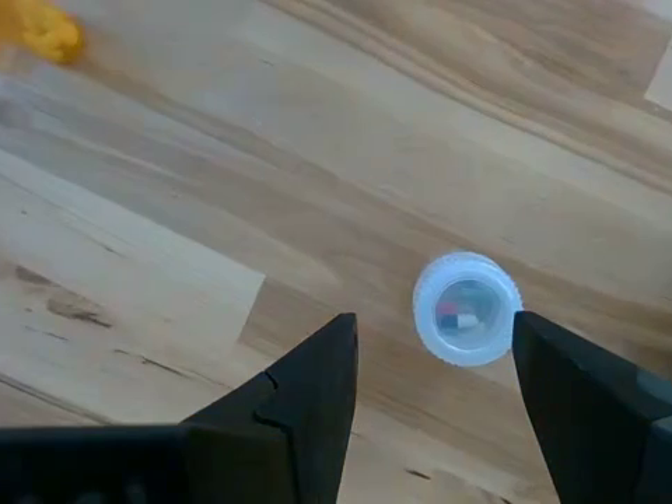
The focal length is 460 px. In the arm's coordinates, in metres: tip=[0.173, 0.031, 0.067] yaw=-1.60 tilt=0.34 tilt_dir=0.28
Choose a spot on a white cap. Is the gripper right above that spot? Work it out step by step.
White cap: pixel (465, 308)
Going straight down, the gripper lands at: (446, 293)
Offset right in the image ~ 0.007 m
Offset up in the image ~ -0.007 m
Image right, in the arm's axes = (cos(yaw), sin(yaw)) = (cos(-1.60), sin(-1.60)) = (-0.029, -1.000)
Image up, in the arm's axes = (-sin(yaw), cos(yaw)) = (1.000, -0.029)
Move = offset right * image right + offset up * image up = 0.007 * (-0.029, -1.000) + (-0.007) * (1.000, -0.029) = (-0.007, -0.007) m
New position = tip + move = (0.173, 0.031) + (-0.007, -0.007) = (0.166, 0.024) m
Distance to move = sqrt((-0.007)**2 + (-0.007)**2) = 0.010 m
Lined up (within 0.02 m)? 0.010 < 0.02, so yes
